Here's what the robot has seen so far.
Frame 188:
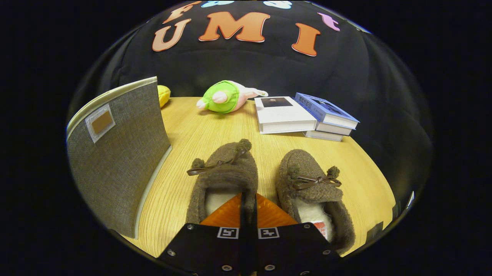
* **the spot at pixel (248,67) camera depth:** 53.8 centimeters
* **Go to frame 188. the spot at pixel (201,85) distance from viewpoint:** 58.7 centimeters
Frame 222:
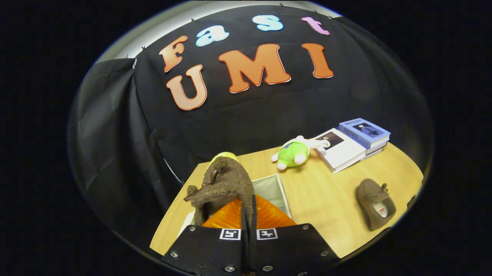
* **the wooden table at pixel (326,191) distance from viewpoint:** 32.0 centimeters
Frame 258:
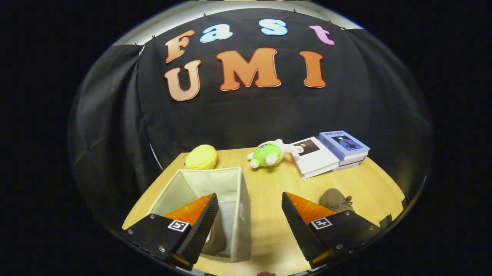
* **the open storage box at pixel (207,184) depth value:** 32.4 centimeters
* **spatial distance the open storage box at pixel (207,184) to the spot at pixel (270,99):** 61.0 centimeters
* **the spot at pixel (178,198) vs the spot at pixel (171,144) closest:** the spot at pixel (178,198)
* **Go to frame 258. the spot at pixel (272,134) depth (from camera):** 78.6 centimeters
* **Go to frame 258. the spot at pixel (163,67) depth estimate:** 57.8 centimeters
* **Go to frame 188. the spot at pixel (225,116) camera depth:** 40.8 centimeters
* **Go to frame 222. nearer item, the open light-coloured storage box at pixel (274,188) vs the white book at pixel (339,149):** the open light-coloured storage box
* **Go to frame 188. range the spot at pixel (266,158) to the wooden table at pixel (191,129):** 21.3 centimeters
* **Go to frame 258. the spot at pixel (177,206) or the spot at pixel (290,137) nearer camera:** the spot at pixel (177,206)
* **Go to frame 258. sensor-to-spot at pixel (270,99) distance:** 68.6 centimeters
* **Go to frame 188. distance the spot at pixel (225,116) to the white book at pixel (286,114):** 19.9 centimeters
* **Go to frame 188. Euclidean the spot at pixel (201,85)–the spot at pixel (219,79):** 10.9 centimeters
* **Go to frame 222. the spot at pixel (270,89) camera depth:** 63.0 centimeters
